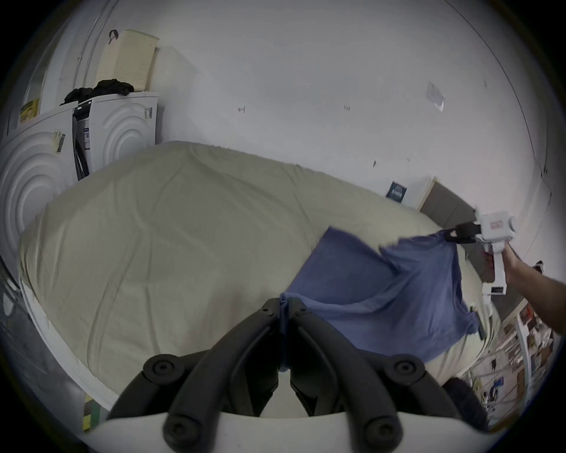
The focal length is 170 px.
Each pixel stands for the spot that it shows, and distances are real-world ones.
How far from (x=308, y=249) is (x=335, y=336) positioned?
30.2 centimetres

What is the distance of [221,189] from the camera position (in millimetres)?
469

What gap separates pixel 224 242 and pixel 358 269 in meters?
0.294

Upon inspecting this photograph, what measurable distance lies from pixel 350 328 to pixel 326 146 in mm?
1066

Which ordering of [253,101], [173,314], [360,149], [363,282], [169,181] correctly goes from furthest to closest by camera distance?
[360,149] > [253,101] > [169,181] > [363,282] > [173,314]

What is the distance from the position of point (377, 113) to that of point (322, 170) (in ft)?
1.913

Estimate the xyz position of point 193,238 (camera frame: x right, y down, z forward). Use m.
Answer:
(-0.176, 0.022, 0.297)

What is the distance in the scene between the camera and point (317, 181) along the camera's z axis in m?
0.828

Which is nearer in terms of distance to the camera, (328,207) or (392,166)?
(328,207)

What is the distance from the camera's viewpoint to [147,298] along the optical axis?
18.0 cm

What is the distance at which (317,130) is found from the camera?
95.2cm

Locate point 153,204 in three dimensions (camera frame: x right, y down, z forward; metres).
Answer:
(-0.323, -0.057, 0.336)

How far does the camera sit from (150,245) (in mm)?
250

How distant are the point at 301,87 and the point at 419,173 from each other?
1125 millimetres

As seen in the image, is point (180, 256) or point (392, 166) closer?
point (180, 256)

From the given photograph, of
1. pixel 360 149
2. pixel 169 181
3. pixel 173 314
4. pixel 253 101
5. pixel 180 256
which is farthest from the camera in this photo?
pixel 360 149

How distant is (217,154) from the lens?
784 mm

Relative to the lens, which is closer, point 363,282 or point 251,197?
point 363,282

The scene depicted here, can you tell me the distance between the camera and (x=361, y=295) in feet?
0.967

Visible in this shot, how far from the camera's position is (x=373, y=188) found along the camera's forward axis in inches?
45.73

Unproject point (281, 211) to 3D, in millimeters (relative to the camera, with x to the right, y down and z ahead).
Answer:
(-4, -42, 453)

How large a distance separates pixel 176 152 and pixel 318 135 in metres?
0.844

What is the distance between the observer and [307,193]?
24.67 inches
